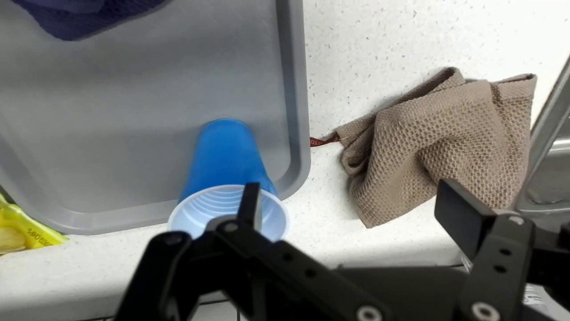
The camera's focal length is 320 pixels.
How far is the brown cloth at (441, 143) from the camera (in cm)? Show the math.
Actual span ≈ 21.7 cm
Edge pixels: (339, 157), (530, 131)
Span in the image = √((530 - 339)² + (157 - 131)²) = 193 px
Distance = focal length · actual span / span in the image = 320 · 21.7 / 193 = 36.0 cm
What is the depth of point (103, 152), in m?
0.328
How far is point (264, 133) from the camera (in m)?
0.344
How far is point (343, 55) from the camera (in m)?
0.311
